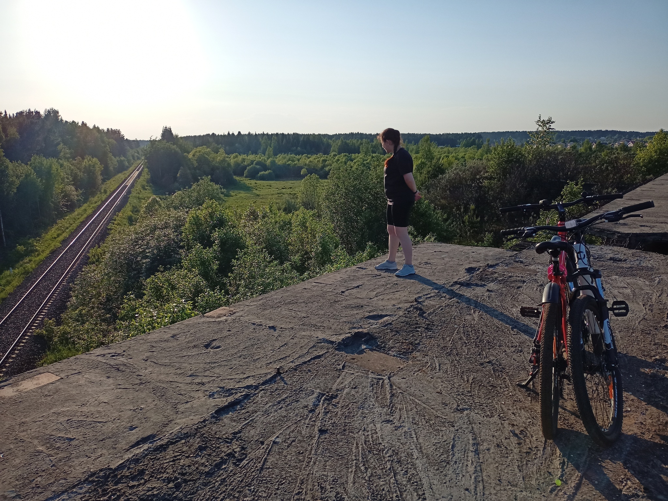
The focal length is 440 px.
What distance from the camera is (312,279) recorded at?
18.9 feet

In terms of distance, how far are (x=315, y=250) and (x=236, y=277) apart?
6208 mm

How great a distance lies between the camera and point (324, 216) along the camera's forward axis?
98.0ft

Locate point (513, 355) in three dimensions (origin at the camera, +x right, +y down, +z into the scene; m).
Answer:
(1.50, 0.87, 3.65)

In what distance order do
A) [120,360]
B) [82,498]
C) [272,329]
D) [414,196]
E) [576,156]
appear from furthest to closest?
[576,156] → [414,196] → [272,329] → [120,360] → [82,498]

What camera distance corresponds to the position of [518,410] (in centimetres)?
288

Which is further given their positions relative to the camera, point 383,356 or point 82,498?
point 383,356

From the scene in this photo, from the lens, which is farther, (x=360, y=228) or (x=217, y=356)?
(x=360, y=228)

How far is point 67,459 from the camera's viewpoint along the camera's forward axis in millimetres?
2301

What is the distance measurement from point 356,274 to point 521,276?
2155mm

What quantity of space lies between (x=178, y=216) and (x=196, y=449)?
104 ft

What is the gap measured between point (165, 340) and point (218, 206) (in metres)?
27.2

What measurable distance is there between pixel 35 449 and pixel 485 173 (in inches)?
1208

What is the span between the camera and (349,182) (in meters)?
28.9

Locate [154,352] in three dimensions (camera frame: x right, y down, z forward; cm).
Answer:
(-147, 83, 356)

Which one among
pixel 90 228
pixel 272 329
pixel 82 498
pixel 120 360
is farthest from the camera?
pixel 90 228

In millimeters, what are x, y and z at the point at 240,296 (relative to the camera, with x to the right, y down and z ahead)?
(-2586, 1277, 12109)

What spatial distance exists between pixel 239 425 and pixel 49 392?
1.38 meters

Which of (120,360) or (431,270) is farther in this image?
(431,270)

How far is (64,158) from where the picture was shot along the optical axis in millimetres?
73875

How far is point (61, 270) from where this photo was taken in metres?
31.5

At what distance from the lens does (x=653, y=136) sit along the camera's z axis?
2733cm

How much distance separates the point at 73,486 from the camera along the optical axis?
213 centimetres
